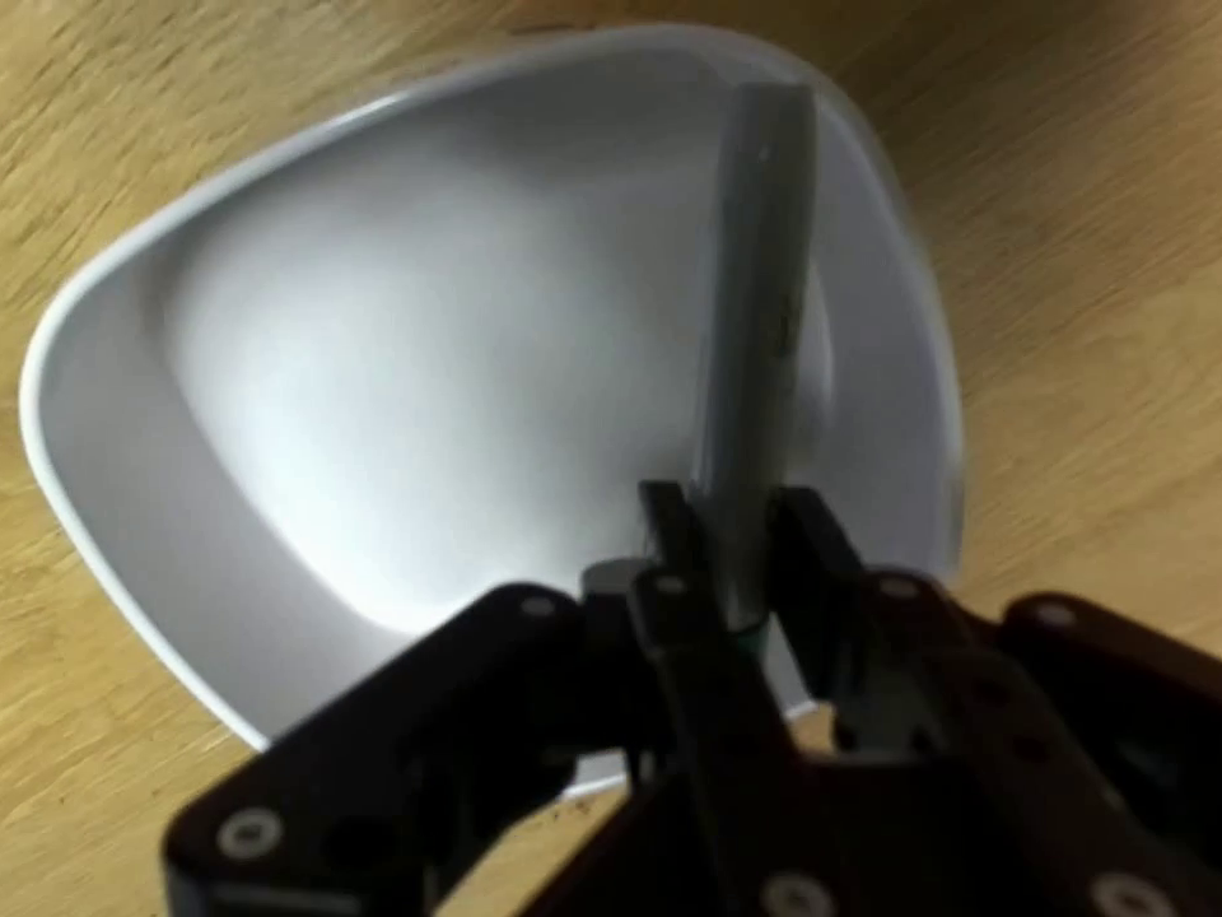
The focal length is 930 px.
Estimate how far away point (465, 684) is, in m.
0.10
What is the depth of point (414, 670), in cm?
10.6
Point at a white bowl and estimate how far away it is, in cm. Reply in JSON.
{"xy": [362, 377], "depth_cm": 24.7}
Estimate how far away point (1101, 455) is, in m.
0.28
